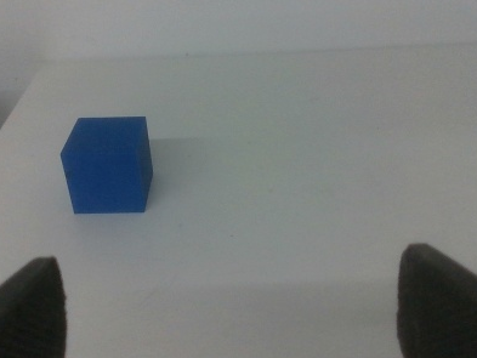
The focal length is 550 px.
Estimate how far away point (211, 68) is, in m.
0.61
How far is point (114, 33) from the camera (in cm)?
61.8
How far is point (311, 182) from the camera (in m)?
0.41
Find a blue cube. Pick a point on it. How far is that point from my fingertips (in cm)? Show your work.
Where the fingertips would meet: pixel (236, 294), depth: about 11.9 cm
Blue cube: pixel (106, 151), depth: about 36.5 cm
Forward = object depth - fingertip depth = 36.5 - 11.9 = 24.6 cm
Right of the fingertips: about -7.8 cm
Down from the fingertips: about -3.1 cm
Distance = sqrt(forward^2 + right^2 + down^2) = sqrt(24.6^2 + (-7.8)^2 + (-3.1)^2) = 26.0 cm
